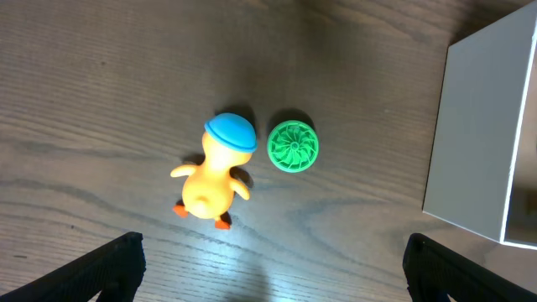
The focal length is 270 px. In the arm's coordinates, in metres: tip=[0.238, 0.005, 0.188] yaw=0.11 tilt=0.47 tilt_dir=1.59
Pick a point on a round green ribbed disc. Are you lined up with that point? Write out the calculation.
Round green ribbed disc: pixel (294, 142)
Going straight down, the gripper lands at: (260, 184)
Error right in the picture ≈ 0.031 m
Error up in the picture ≈ 0.045 m
Picture right, in the arm's axes = (cos(yaw), sin(yaw)) = (cos(0.11), sin(0.11)) = (0.994, 0.110)
Picture up, in the arm's axes = (-sin(yaw), cos(yaw)) = (-0.110, 0.994)
Move = error right * picture right + error up * picture up = 0.031 * (0.994, 0.110) + 0.045 * (-0.110, 0.994) = (0.026, 0.048) m
Target = tip + move = (0.238, 0.005) + (0.026, 0.048) = (0.264, 0.053) m
Distance to move = sqrt(0.026^2 + 0.048^2) = 0.055 m
Lined up (within 0.02 m)? 0.055 >= 0.02, so no
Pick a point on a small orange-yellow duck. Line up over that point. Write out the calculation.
Small orange-yellow duck: pixel (211, 187)
Going straight down, the gripper lands at: (260, 184)
Error right in the picture ≈ -0.046 m
Error up in the picture ≈ 0.001 m
Picture right, in the arm's axes = (cos(yaw), sin(yaw)) = (cos(0.11), sin(0.11)) = (0.994, 0.110)
Picture up, in the arm's axes = (-sin(yaw), cos(yaw)) = (-0.110, 0.994)
Move = error right * picture right + error up * picture up = -0.046 * (0.994, 0.110) + 0.001 * (-0.110, 0.994) = (-0.046, -0.004) m
Target = tip + move = (0.238, 0.005) + (-0.046, -0.004) = (0.192, 0.001) m
Distance to move = sqrt((-0.046)^2 + (-0.004)^2) = 0.046 m
Lined up before moving (within 0.02 m)? 0.046 >= 0.02, so no
